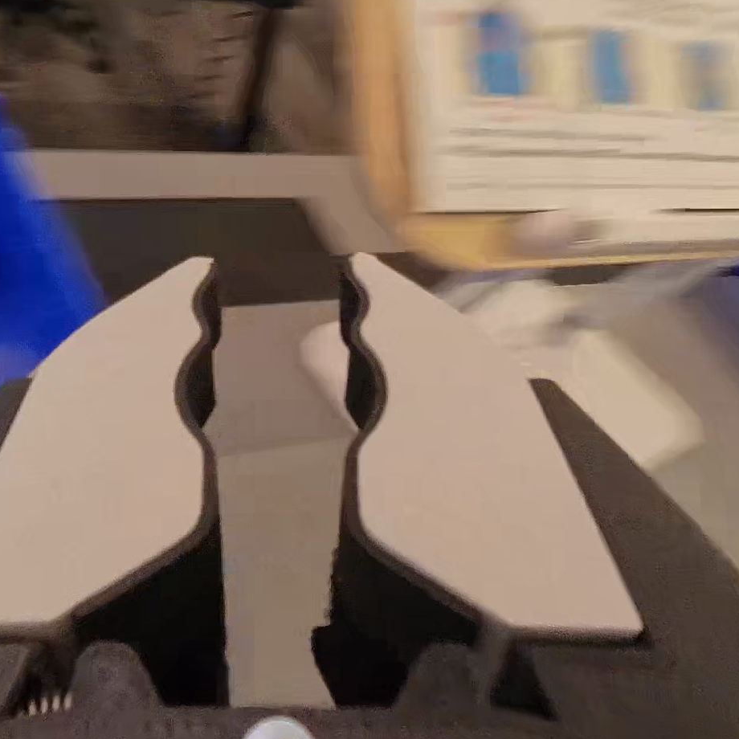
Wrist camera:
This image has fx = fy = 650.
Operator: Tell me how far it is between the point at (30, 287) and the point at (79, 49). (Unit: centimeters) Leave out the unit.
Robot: 273.2
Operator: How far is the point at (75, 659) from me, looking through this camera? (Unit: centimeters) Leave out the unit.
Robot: 6.1
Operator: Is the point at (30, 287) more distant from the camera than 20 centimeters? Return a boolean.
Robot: True
